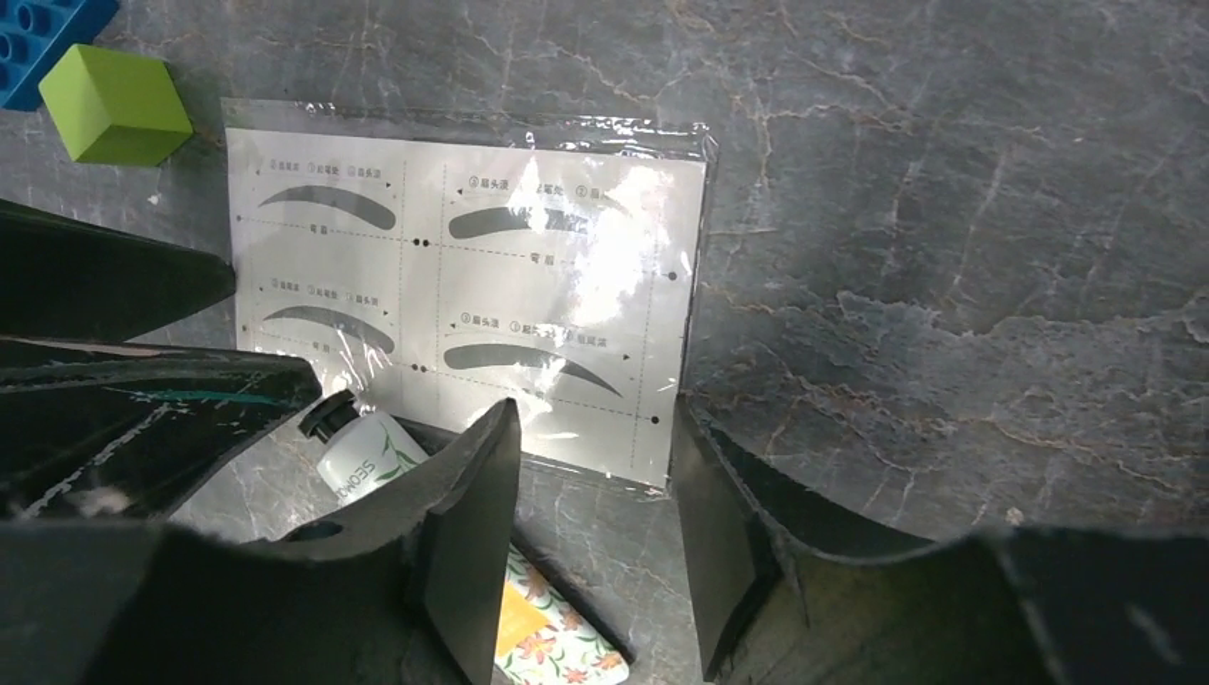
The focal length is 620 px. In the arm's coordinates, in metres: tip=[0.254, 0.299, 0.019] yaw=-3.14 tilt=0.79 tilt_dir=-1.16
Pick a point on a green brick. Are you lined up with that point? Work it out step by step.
Green brick: at (107, 89)
Spot straight below the gripper: (611, 402)
Gap right in the picture ≈ -0.147 m
Gap up in the picture ≈ 0.084 m
Picture right, in the arm's axes = (cos(yaw), sin(yaw)) = (cos(-3.14), sin(-3.14)) = (-1.000, -0.002)
Picture up, in the arm's axes = (-sin(yaw), cos(yaw)) = (0.002, -1.000)
Move = gap right × picture right + gap up × picture up = -0.147 × (-1.000, -0.002) + 0.084 × (0.002, -1.000) = (0.147, -0.084) m
Target = tip + move = (0.254, 0.299) + (0.147, -0.084) = (0.401, 0.215) m
Length of the move = √(0.147² + (-0.084)²) = 0.169 m
Lined up (within 0.02 m)? 0.169 ≥ 0.02, so no
